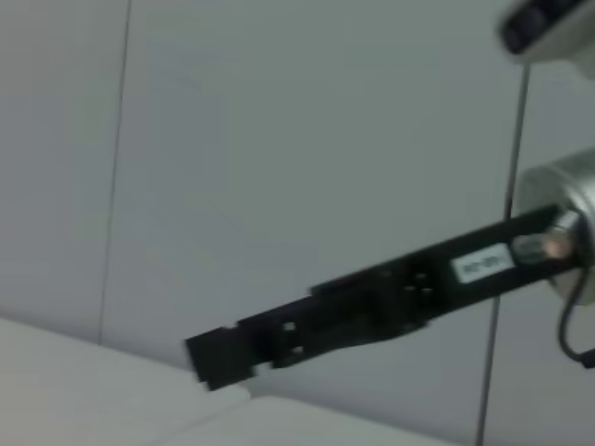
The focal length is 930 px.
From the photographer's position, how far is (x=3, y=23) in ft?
3.190

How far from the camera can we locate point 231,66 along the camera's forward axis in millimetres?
864

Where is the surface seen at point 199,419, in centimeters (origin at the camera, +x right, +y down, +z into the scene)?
(-8.0, 16.0, 76.4)

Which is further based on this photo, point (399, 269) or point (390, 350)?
point (390, 350)

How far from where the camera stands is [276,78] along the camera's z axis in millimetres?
846

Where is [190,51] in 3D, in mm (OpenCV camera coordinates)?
(-102, -165, 882)

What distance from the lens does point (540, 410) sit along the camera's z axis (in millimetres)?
764

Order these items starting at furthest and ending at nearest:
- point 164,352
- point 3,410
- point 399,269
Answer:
point 164,352
point 3,410
point 399,269

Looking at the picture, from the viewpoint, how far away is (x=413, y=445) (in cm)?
76.6

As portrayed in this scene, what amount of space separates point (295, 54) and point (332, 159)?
10.2 cm

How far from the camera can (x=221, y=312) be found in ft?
2.909

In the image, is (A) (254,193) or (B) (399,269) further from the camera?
(A) (254,193)

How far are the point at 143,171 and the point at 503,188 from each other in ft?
1.153

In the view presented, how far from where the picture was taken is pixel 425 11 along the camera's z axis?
785 millimetres

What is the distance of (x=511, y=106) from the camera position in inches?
30.00

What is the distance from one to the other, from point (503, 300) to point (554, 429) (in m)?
0.106

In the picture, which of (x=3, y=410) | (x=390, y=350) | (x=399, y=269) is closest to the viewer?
(x=399, y=269)

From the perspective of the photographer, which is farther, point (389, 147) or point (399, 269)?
point (389, 147)

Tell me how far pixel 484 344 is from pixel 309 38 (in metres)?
0.303

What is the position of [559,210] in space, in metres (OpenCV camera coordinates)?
(0.115, -0.006, 0.422)

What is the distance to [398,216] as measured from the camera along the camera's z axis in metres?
0.808

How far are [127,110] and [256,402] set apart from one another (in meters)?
0.314

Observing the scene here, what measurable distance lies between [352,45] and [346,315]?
1.446ft
